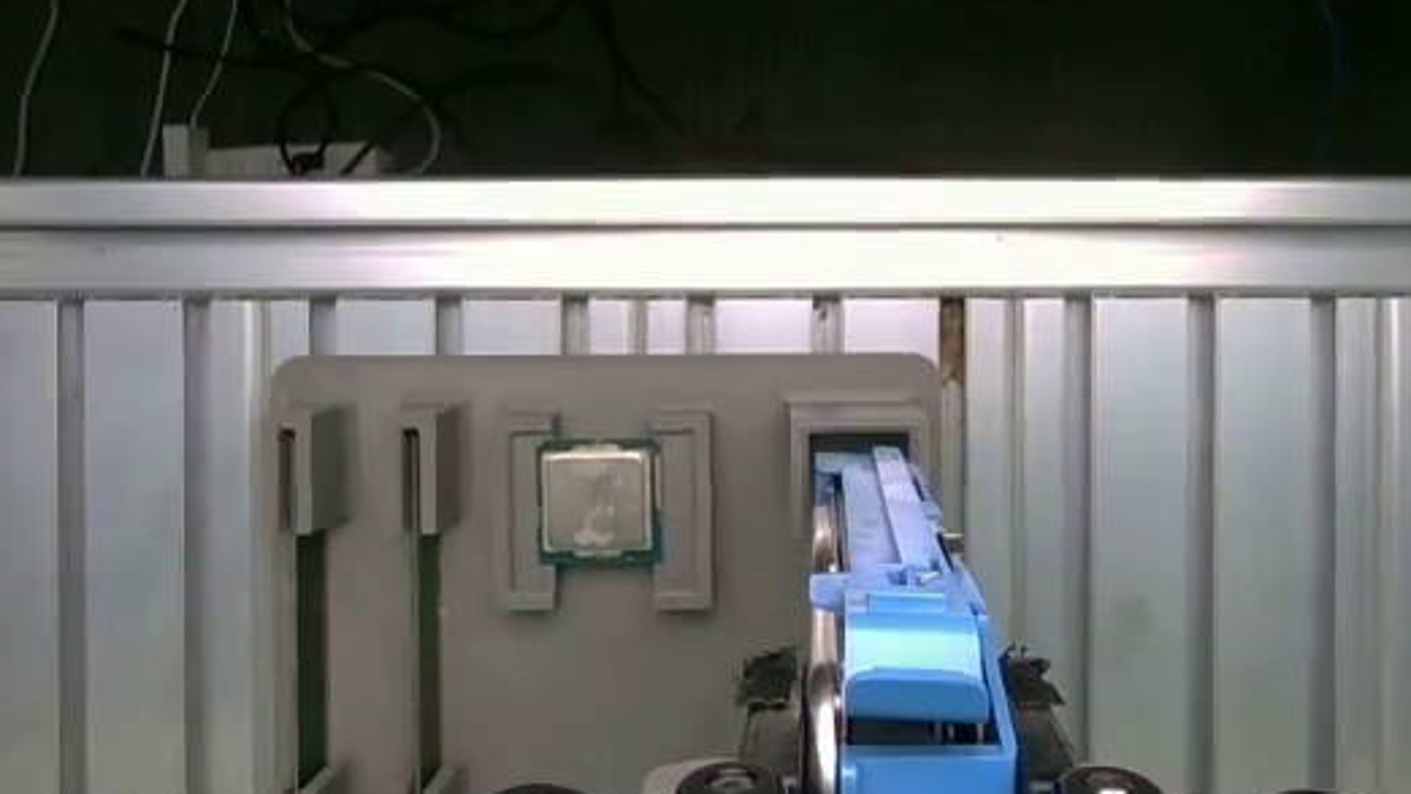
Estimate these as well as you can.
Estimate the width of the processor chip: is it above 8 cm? No.
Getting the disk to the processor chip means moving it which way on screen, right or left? Left.
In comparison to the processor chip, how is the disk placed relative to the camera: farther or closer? Closer.
